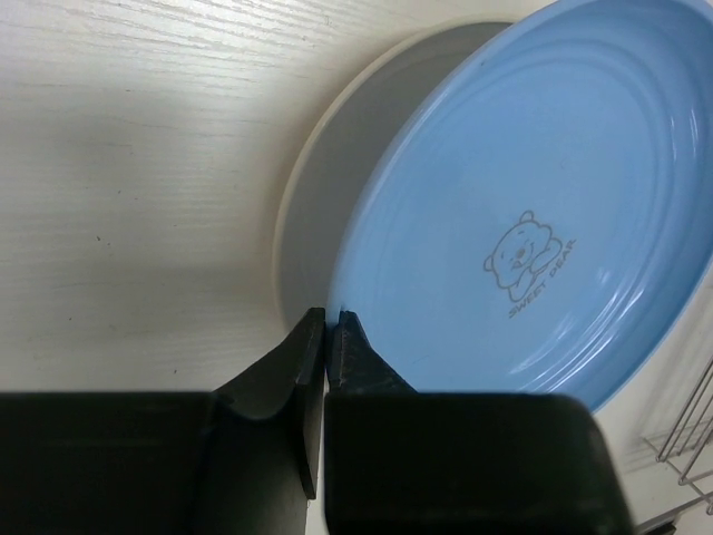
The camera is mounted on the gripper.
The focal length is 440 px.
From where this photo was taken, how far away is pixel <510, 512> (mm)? 28
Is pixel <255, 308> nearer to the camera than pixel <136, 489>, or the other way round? pixel <136, 489>
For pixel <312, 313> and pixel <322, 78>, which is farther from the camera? pixel <322, 78>
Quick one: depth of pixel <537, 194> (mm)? 178
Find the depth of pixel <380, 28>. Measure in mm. 177
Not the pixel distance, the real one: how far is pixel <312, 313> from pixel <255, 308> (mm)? 77
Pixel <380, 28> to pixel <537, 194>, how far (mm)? 93
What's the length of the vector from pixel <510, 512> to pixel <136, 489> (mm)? 25
